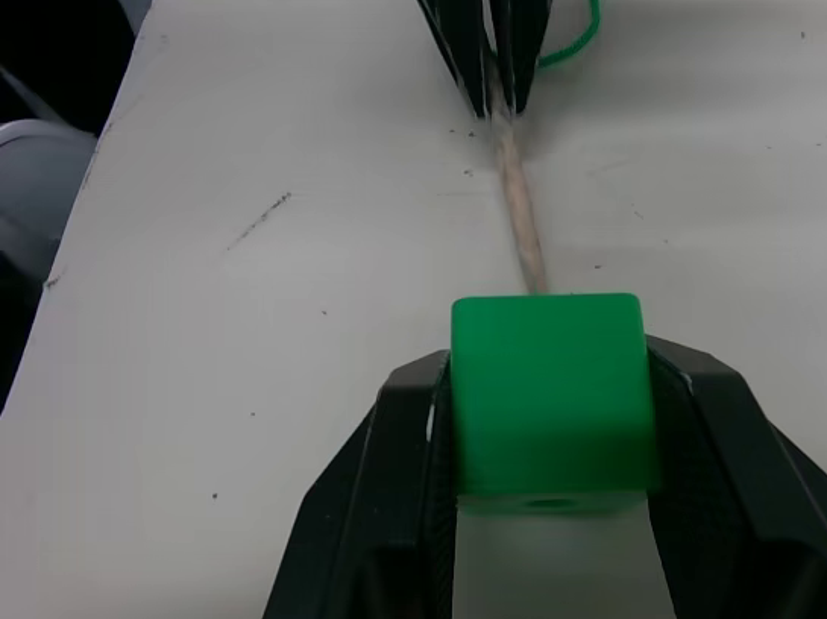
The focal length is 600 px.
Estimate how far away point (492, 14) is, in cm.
11.6
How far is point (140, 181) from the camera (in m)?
0.13
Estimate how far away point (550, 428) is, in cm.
7.7
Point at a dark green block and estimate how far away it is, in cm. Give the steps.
Pixel: (550, 393)
Edges: (453, 408), (652, 394)
Apparent size = sqrt((652 - 453)**2 + (408 - 394)**2) = 199 px
Actual size ~ 2.6 cm
Distance = focal length * actual size / apparent size = 600 * 2.6 / 199 = 7.8 cm
